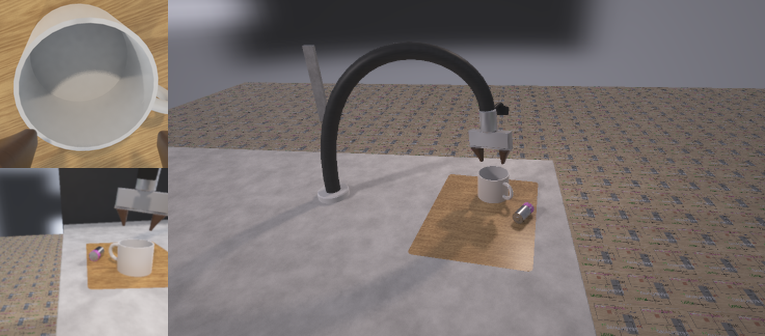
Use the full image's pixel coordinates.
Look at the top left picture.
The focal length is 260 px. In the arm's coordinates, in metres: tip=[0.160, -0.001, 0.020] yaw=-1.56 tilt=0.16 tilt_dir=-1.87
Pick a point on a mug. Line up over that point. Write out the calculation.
Mug: pixel (87, 80)
Spot straight below the gripper: (80, 68)
Error right in the picture ≈ 0.007 m
Error up in the picture ≈ -0.012 m
Picture right, in the arm's axes = (cos(yaw), sin(yaw)) = (cos(-1.56), sin(-1.56)) = (0.011, -1.000)
Picture up, in the arm's axes = (-sin(yaw), cos(yaw)) = (1.000, 0.011)
Move = error right · picture right + error up · picture up = 0.007 · (0.011, -1.000) + (-0.012) · (1.000, 0.011) = (-0.012, -0.007) m
Goal = tip + move = (0.160, -0.001) + (-0.012, -0.007) = (0.148, -0.008) m
Distance to move = √((-0.012)² + (-0.007)²) = 0.014 m
Already lined up (within 0.02 m)? 0.014 < 0.02, so yes
